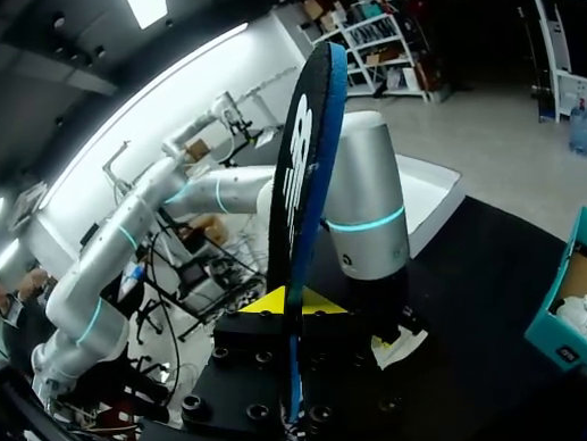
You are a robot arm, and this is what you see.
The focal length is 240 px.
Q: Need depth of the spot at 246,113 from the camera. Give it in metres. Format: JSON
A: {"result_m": 3.92}
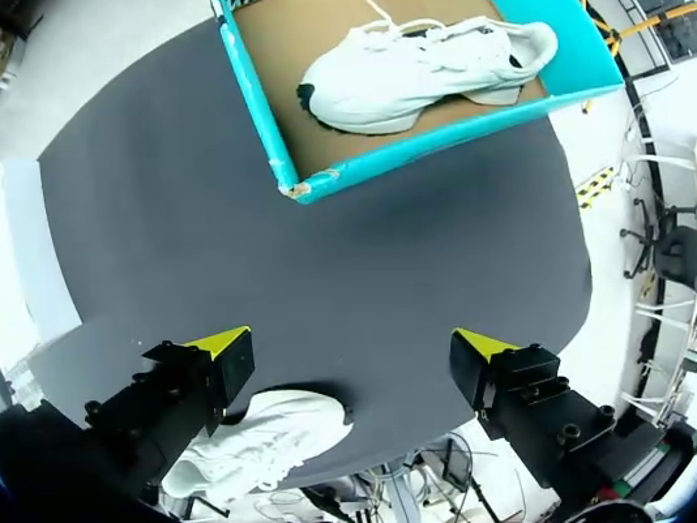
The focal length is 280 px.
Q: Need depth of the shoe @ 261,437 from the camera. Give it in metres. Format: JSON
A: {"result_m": 0.25}
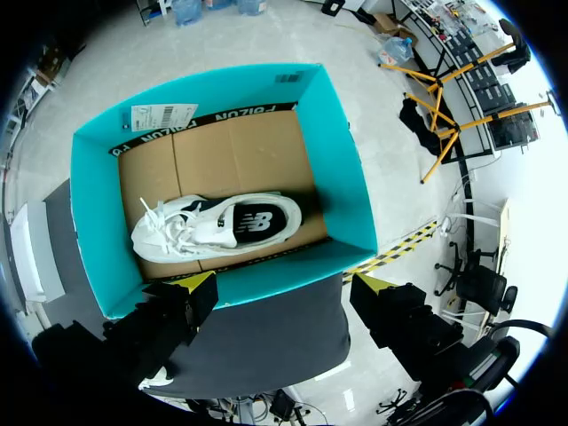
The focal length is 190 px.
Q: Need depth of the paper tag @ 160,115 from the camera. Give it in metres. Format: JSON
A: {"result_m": 0.22}
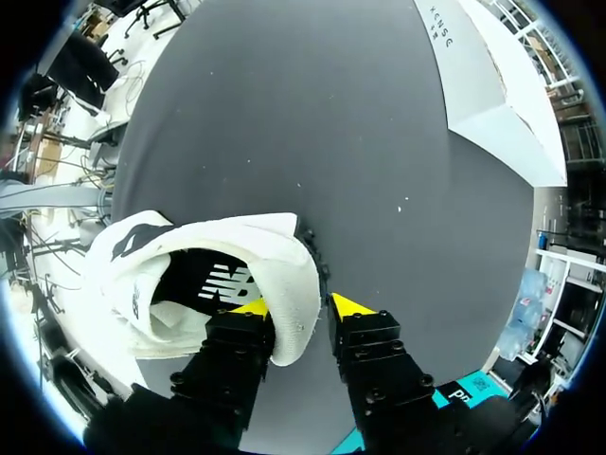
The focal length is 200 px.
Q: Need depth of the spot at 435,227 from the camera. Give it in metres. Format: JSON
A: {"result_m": 0.19}
